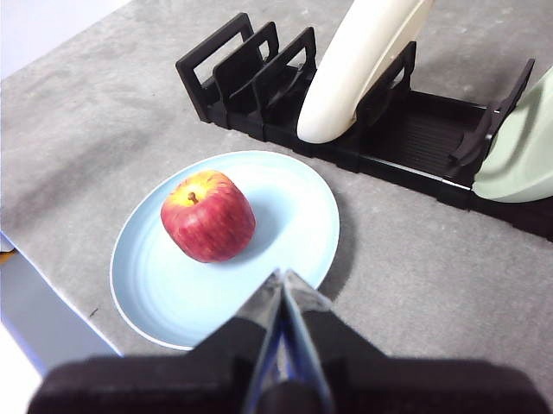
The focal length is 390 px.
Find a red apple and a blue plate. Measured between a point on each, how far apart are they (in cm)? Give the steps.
Red apple: at (206, 216), depth ≈ 29.2 cm
Blue plate: at (285, 216), depth ≈ 35.5 cm
Offset in the image plane ≈ 5.9 cm
Depth offset = 35.5 - 29.2 = 6.3 cm
Total distance = √(offset in the image plane² + depth offset²) = √(5.9² + 6.3²) = 8.6 cm
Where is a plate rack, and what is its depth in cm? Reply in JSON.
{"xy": [258, 78], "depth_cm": 38.6}
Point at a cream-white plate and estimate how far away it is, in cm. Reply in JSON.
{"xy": [363, 61], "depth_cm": 26.4}
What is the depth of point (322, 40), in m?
0.553
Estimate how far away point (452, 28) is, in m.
0.501
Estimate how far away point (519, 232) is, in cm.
30.4
